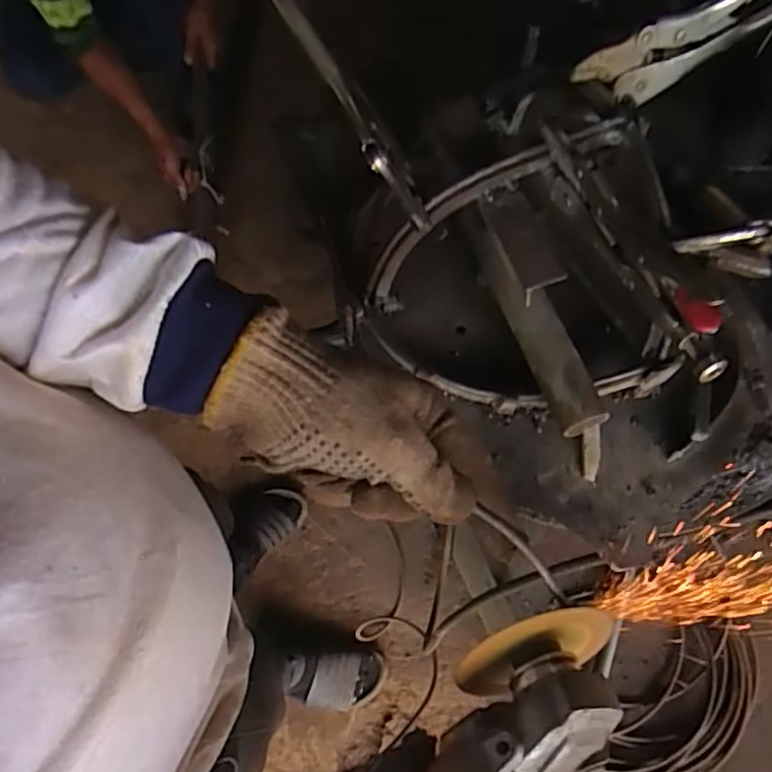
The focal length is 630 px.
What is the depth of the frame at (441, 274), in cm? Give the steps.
Opposite edges: (370, 208), (624, 142)
True span ≈ 17.3 cm
Apparent span = sqrt((624 - 370)^2 + (208 - 142)^2) = 262 px
Distance = focal length * true span / apparent span = 630 * 17.3 / 262 = 41.6 cm
